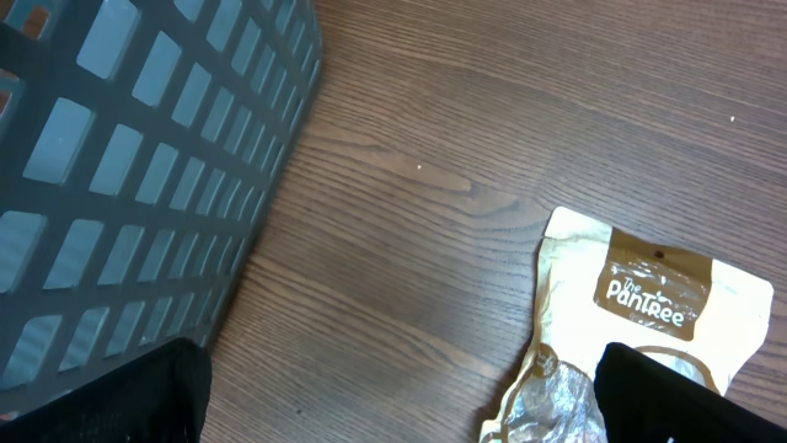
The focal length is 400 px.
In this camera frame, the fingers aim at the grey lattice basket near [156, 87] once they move up.
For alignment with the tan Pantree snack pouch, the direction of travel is right.
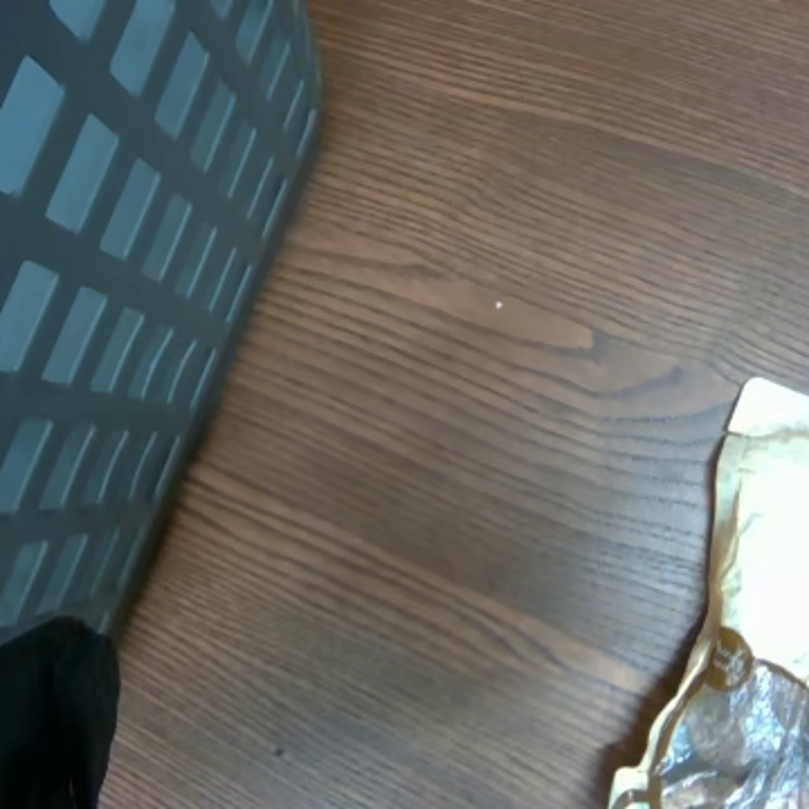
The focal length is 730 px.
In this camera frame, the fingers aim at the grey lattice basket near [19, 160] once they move up.
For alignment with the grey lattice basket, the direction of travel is left.
